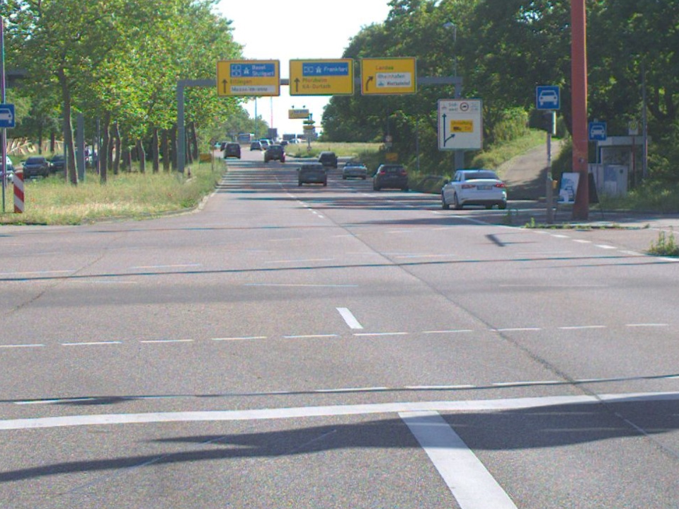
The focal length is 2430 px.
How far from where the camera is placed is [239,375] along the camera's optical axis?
18.1 meters

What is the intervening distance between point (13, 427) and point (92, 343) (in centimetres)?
700

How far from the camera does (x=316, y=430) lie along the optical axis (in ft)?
46.6

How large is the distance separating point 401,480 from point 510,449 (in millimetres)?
1478

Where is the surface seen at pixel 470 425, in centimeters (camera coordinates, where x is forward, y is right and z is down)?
(1432, 77, 100)

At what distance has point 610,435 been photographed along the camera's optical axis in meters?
13.8

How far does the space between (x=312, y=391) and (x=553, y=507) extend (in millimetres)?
5878

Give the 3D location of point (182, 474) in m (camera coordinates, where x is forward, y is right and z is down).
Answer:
(11.83, -0.77, 1.06)

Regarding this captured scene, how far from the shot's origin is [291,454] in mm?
12952

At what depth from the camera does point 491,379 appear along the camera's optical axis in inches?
697

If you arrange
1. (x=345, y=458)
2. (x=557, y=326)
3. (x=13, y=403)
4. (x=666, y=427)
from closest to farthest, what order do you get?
(x=345, y=458)
(x=666, y=427)
(x=13, y=403)
(x=557, y=326)

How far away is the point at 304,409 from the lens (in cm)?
1528

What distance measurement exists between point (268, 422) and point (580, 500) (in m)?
3.64

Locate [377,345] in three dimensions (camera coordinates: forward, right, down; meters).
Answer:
(21.00, 0.32, 0.78)

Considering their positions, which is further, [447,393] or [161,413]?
[447,393]

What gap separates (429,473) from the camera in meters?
12.0

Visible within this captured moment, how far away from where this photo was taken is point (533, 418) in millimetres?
14850

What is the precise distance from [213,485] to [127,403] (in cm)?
417

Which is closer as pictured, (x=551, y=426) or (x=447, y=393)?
(x=551, y=426)

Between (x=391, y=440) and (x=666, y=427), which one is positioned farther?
(x=666, y=427)

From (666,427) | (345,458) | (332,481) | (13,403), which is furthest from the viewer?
(13,403)

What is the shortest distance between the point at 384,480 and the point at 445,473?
0.43 meters

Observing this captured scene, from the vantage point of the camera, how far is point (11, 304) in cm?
2616
